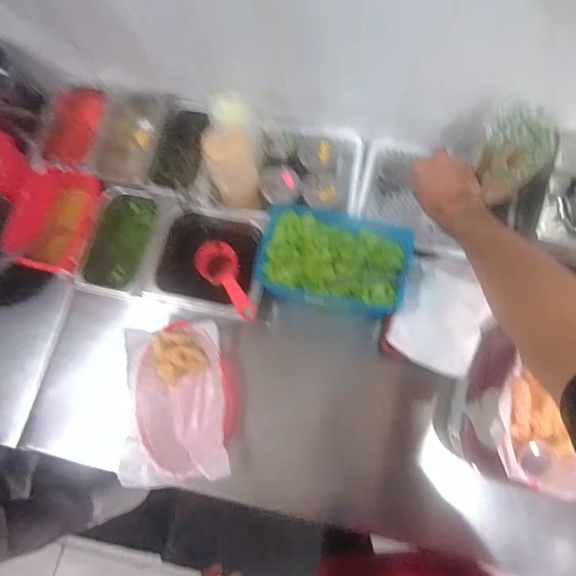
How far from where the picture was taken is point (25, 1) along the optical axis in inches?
25.76

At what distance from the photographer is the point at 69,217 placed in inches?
28.24

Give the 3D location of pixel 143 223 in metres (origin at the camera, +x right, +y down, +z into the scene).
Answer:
(-0.230, -0.102, 0.731)

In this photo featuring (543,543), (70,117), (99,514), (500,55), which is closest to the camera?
(500,55)

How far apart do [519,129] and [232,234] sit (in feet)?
1.40

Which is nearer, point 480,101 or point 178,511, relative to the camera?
point 480,101

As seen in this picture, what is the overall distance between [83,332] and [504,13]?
74.2 cm

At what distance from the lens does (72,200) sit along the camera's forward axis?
0.72m

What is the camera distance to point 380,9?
1.608 ft

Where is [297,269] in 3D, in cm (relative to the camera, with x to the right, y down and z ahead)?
(1.7, -2.5, 64.2)

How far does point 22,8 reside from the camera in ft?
2.18

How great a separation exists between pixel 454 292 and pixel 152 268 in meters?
0.45

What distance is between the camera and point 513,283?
408 mm

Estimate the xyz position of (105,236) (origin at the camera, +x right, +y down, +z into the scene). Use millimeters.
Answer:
(-288, -79, 726)

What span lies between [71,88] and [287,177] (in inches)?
15.73

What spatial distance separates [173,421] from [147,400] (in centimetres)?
5.1

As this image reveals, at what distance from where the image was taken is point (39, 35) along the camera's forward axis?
2.325 ft

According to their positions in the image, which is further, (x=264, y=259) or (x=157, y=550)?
(x=157, y=550)

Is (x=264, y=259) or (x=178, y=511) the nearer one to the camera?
(x=264, y=259)

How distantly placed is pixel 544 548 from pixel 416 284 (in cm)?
42.9

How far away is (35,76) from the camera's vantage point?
749mm

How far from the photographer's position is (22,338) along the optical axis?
71.5cm

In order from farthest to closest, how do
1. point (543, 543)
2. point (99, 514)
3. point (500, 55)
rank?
1. point (99, 514)
2. point (543, 543)
3. point (500, 55)
